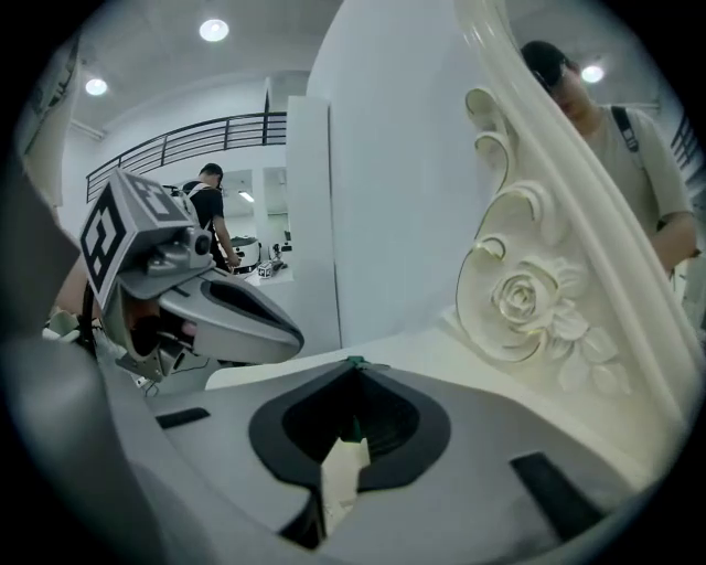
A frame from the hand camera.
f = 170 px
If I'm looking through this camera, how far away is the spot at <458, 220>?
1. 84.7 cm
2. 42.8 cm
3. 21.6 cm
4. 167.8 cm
3. 21.6 cm
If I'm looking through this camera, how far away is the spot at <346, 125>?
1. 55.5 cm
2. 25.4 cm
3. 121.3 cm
1. 55.5 cm
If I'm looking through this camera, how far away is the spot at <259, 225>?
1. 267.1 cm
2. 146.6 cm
1. 267.1 cm
